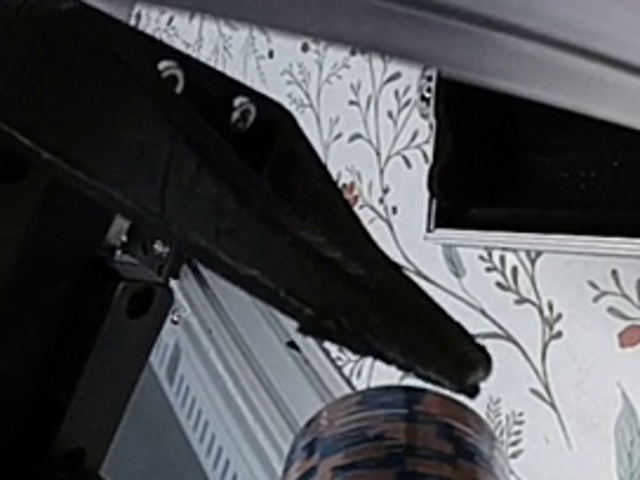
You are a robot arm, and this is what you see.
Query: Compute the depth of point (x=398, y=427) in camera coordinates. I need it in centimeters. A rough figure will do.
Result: 11 cm
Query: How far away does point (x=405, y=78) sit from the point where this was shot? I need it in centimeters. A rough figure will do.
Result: 34 cm
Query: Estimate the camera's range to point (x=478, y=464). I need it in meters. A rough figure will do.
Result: 0.11 m
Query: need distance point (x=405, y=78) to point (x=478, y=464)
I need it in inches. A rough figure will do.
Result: 10 in
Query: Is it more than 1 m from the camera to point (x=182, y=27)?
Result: No
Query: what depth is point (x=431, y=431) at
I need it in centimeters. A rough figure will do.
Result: 12 cm
